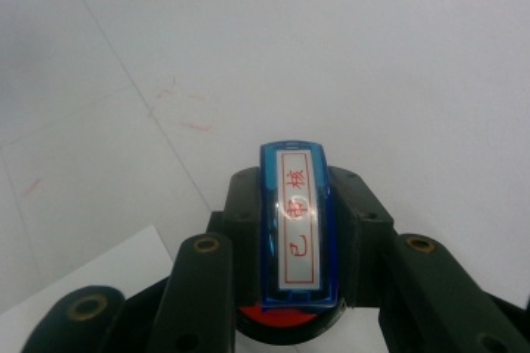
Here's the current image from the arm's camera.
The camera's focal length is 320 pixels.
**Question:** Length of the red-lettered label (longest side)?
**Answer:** 0.037 m

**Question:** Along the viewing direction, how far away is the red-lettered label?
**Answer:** 0.082 m

